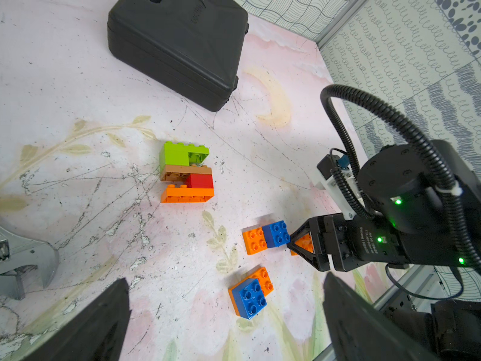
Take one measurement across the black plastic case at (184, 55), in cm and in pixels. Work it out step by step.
Actual size ≈ 19.7 cm
Edge pixels: (114, 55), (240, 55)
Size in pixels = 240 - 114 = 126 px
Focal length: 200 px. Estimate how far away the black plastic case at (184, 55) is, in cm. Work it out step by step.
Depth = focal length · actual size / size in pixels = 200 · 19.7 / 126 = 31.3 cm
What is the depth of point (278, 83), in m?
0.504
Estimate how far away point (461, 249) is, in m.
0.168
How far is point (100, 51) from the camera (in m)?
0.295
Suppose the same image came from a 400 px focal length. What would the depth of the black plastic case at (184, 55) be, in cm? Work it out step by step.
Depth = focal length · actual size / size in pixels = 400 · 19.7 / 126 = 62.5 cm
